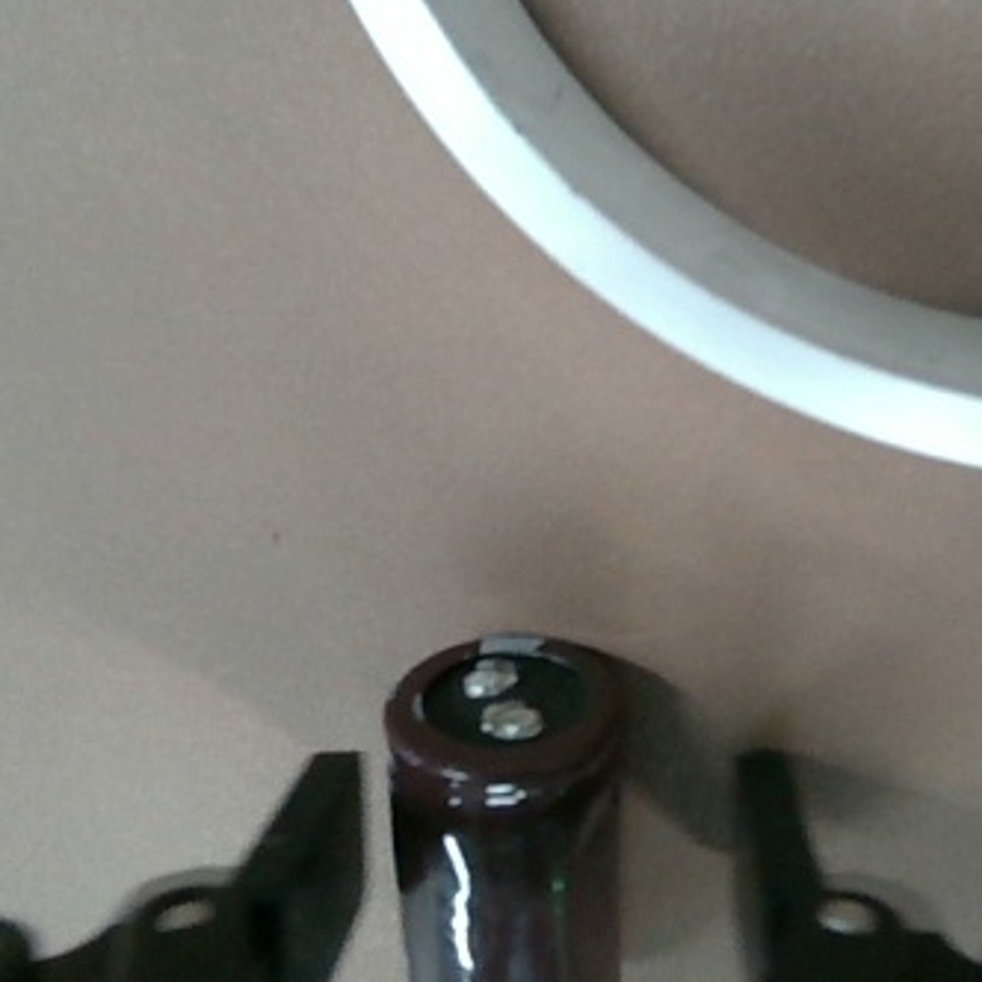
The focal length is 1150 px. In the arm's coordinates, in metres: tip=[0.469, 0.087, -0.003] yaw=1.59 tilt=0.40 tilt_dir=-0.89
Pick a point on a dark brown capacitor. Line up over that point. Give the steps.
Dark brown capacitor: pixel (510, 879)
Going straight down, the gripper lands at: (543, 854)
Offset right in the image ≈ 0.006 m (measured in the arm's xy plane; from this camera angle, the point appears left of the landing spot)
Offset up in the image ≈ 0.017 m (measured in the arm's xy plane; from this camera angle, the point appears below the landing spot)
Image right, in the arm's axes = (cos(yaw), sin(yaw)) = (cos(1.59), sin(1.59)) = (-0.019, 1.000)
Image up, in the arm's axes = (-sin(yaw), cos(yaw)) = (-1.000, -0.019)
Move = offset right × image right + offset up × image up = 0.006 × (-0.019, 1.000) + 0.017 × (-1.000, -0.019) = (-0.017, 0.006) m
Target = tip + move = (0.469, 0.087) + (-0.017, 0.006) = (0.452, 0.093) m
Length of the move = √((-0.017)² + 0.006²) = 0.018 m
Already lined up (within 0.02 m)? 0.018 < 0.02, so yes
